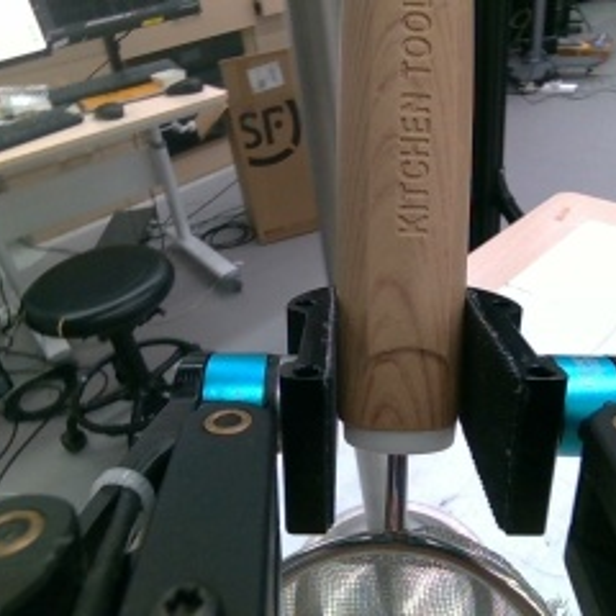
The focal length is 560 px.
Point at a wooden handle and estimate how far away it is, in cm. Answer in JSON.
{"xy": [406, 37], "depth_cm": 9.3}
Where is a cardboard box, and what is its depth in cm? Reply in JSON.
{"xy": [270, 147], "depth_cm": 193.4}
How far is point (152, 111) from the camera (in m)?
1.457
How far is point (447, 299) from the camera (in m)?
0.104
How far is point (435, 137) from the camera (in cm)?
9.7
